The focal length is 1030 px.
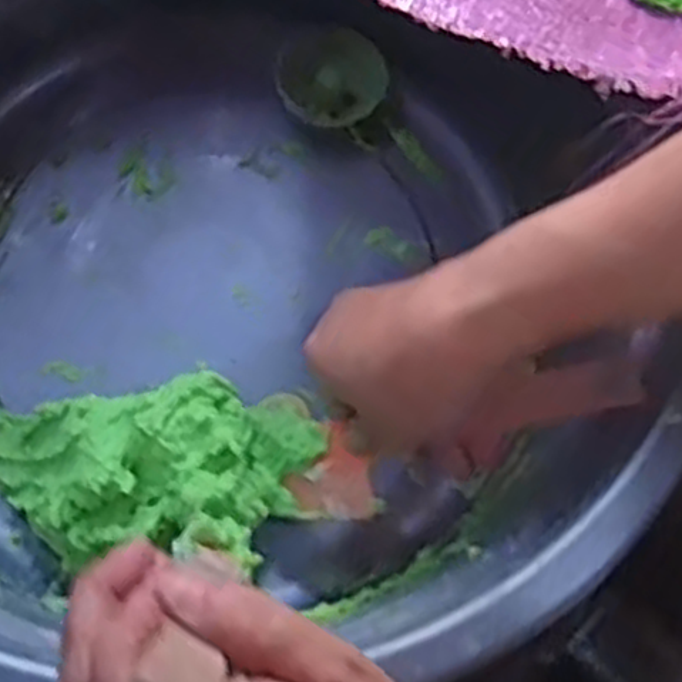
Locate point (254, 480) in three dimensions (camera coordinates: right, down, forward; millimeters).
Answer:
(-42, 65, 496)

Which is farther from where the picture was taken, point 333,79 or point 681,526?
point 333,79

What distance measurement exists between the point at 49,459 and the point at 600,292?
0.923 ft

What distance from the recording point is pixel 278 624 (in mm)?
295

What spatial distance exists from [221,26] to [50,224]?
0.484ft

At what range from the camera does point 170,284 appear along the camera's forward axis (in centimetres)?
55.8

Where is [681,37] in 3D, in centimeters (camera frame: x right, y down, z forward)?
(12.8, -11.5, 39.7)

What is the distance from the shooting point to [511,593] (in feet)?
1.118

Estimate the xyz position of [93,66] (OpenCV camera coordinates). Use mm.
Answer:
(-141, -157, 562)

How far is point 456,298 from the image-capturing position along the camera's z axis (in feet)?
1.185

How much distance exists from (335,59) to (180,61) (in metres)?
0.089

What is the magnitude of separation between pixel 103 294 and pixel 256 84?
0.494 ft

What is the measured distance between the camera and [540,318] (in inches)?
13.71

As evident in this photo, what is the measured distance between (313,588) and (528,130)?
25.7cm

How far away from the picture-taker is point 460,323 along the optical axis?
358 mm

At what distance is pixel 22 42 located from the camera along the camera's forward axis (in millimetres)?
528

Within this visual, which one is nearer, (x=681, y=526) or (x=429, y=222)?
(x=681, y=526)

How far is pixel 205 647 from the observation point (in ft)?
0.940

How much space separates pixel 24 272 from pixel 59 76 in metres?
0.115

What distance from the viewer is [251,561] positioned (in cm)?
39.8
